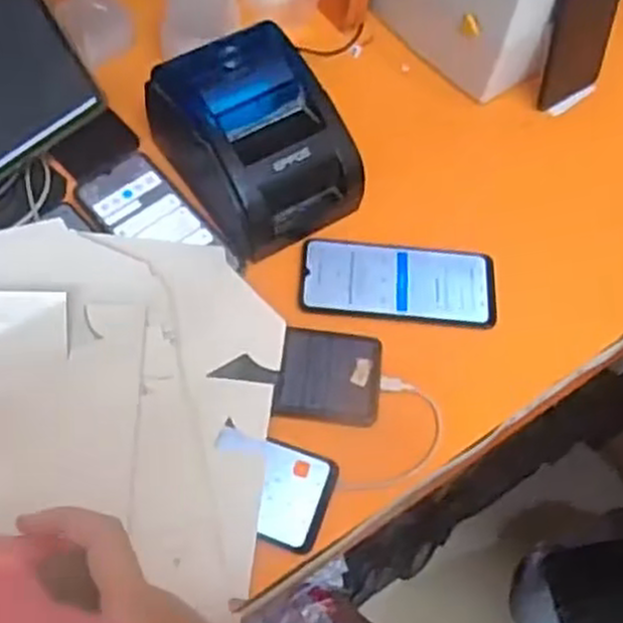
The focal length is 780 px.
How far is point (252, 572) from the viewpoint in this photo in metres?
0.555

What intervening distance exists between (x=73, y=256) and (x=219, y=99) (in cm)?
18.1

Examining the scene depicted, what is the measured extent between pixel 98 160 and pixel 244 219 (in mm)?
187

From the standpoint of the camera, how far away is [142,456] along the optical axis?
1.897 feet

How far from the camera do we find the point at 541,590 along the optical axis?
98.0 centimetres

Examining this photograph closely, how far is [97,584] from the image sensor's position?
1.088ft

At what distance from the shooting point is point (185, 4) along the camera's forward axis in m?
0.790

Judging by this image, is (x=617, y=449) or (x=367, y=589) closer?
(x=367, y=589)

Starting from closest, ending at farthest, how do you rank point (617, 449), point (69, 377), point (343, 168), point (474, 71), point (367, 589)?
point (69, 377), point (343, 168), point (474, 71), point (367, 589), point (617, 449)

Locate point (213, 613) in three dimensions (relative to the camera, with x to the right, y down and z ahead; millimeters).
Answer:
(-68, 211, 535)

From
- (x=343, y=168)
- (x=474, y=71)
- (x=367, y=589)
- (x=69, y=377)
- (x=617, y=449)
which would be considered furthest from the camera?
(x=617, y=449)

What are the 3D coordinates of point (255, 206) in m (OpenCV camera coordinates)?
(-0.048, -0.086, 0.654)

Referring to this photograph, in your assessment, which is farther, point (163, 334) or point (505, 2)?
point (505, 2)

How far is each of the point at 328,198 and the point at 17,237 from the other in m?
0.273

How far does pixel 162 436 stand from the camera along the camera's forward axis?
589 millimetres

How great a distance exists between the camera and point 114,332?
623 millimetres

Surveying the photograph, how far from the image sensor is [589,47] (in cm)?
78.3

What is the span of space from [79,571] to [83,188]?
1.494 ft

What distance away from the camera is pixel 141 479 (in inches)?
22.45

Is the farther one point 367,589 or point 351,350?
point 367,589

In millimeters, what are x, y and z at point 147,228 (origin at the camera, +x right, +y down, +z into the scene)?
(-148, -74, 701)

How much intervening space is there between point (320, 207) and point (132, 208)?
17.1 centimetres

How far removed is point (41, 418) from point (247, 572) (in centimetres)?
19.6
